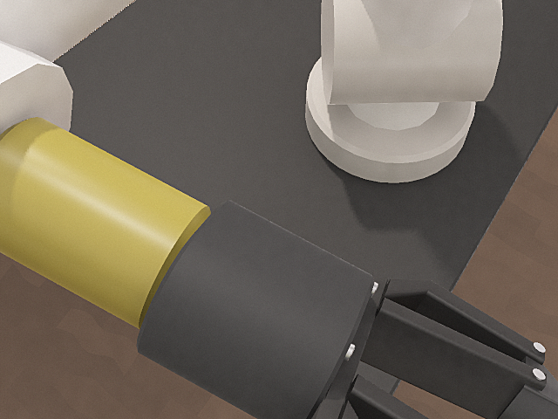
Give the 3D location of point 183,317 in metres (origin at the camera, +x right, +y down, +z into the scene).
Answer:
(-0.027, 0.030, 0.210)

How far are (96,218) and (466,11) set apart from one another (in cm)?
34.6

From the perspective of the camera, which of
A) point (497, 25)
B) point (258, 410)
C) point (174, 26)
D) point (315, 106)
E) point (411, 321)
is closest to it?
point (258, 410)

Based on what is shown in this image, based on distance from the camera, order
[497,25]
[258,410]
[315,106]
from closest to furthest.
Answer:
[258,410] < [497,25] < [315,106]

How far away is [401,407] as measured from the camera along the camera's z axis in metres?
0.21

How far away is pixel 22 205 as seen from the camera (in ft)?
0.73

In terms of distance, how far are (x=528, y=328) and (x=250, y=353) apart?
1.44 metres

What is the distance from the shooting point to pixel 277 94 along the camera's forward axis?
0.64 metres

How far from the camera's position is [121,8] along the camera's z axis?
27.2cm

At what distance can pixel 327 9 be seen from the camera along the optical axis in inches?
21.16

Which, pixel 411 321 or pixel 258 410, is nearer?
pixel 258 410

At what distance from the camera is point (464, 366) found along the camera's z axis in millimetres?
247

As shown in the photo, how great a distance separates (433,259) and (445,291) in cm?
29.9

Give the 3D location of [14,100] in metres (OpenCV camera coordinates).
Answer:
(-0.081, -0.033, 0.229)

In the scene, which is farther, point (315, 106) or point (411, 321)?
point (315, 106)

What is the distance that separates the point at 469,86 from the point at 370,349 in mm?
316

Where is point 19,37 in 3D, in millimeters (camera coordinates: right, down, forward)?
(-83, -55, 241)

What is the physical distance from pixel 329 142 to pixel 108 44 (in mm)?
231

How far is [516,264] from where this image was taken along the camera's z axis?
1.61 metres

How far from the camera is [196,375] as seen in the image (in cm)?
21.8

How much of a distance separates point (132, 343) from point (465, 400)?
4.349 ft

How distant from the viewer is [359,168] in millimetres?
586

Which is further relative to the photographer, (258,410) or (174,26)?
(174,26)
